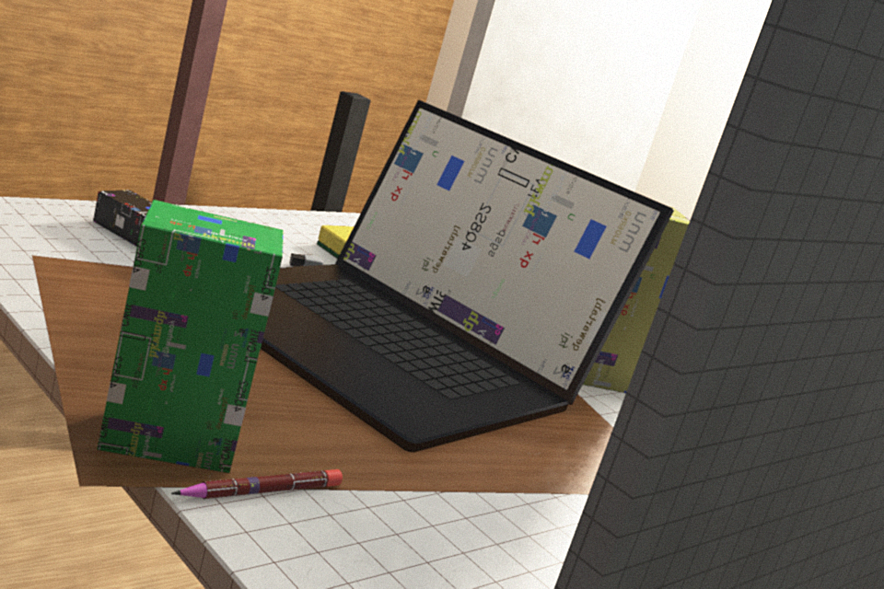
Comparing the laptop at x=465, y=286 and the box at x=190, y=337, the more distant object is the laptop.
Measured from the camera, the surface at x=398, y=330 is 43 inches away.
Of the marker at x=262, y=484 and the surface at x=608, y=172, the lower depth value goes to the marker at x=262, y=484.
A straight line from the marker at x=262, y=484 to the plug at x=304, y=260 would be 20 inches long.
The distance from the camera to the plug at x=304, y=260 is 49 inches.
